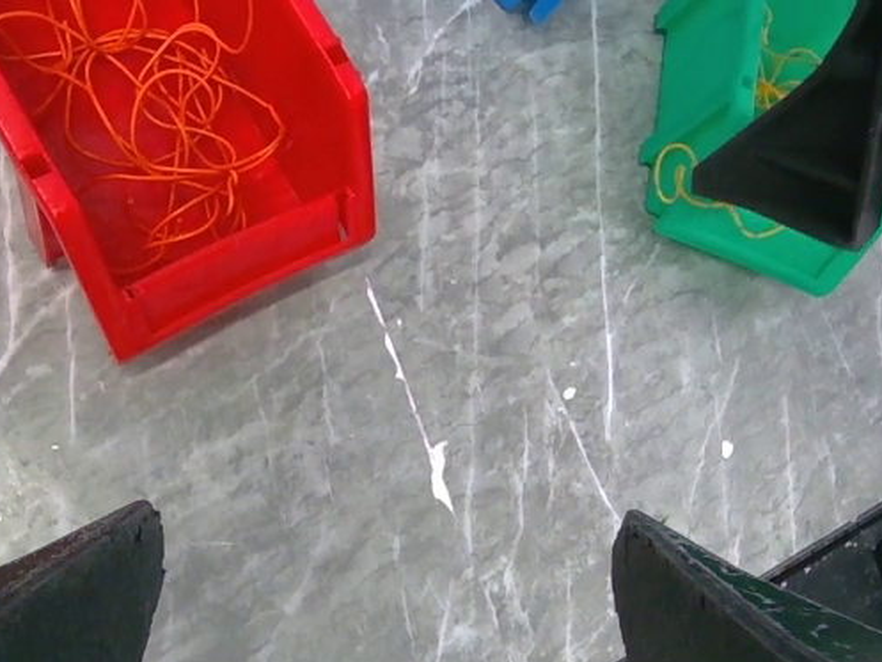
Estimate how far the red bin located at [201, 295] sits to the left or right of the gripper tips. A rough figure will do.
Left by 3 inches.
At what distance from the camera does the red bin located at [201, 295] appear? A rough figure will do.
About 11 inches.
